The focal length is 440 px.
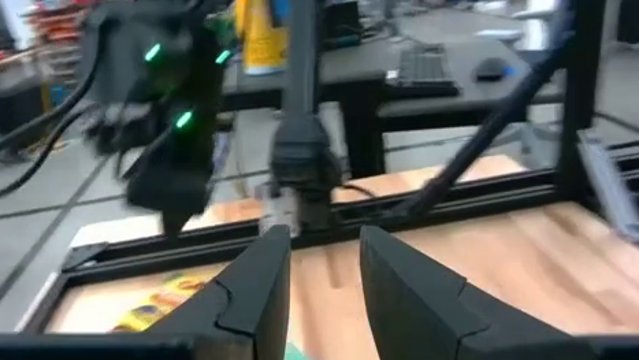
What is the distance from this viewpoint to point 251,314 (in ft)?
0.210

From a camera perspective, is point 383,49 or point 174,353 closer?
point 174,353

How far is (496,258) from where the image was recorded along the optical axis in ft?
1.838

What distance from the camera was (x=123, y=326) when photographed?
20.11 inches

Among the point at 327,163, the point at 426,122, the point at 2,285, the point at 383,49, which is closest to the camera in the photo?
the point at 327,163

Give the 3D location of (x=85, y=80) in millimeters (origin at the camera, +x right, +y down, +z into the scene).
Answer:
(-172, -74, 310)

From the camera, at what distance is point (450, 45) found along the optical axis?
1.295m

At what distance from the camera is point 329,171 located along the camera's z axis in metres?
0.590

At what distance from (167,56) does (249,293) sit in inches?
10.75

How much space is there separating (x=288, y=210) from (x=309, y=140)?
0.496 ft

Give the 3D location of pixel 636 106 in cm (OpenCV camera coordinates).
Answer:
(204.4, -48.2, 299.6)

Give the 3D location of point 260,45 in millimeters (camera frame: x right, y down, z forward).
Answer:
(-131, -296, 962)

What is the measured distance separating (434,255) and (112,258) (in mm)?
459

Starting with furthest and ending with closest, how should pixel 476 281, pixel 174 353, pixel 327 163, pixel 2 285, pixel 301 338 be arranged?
pixel 2 285 > pixel 327 163 > pixel 476 281 > pixel 301 338 > pixel 174 353

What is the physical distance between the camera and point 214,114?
1.243 ft

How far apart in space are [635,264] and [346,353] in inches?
13.42

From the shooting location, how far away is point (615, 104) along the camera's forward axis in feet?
10.066

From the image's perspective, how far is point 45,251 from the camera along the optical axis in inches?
89.64

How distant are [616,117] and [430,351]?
3.392 m

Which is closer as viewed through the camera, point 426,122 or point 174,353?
point 174,353

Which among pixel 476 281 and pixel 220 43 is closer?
pixel 220 43

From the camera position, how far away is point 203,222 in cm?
71.5

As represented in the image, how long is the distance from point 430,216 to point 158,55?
45.2 cm
